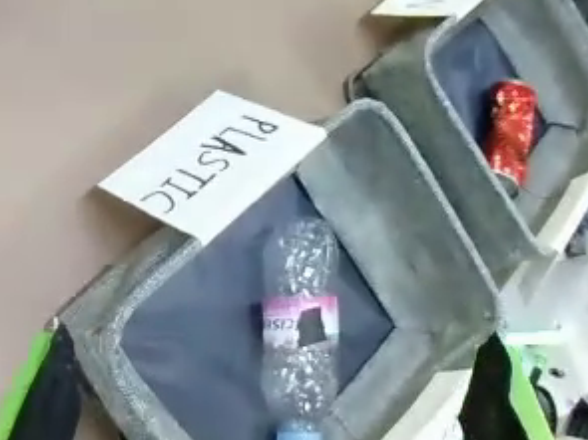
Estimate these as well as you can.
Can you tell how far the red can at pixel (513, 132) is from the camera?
It's roughly 707 mm from the lens.
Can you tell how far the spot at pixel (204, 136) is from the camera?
It's roughly 486 mm from the lens.
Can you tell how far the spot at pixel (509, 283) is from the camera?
It's roughly 659 mm from the lens.
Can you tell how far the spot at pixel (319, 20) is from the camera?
It's roughly 649 mm from the lens.
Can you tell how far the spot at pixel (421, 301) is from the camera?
It's roughly 611 mm from the lens.
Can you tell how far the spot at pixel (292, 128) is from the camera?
It's roughly 484 mm from the lens.
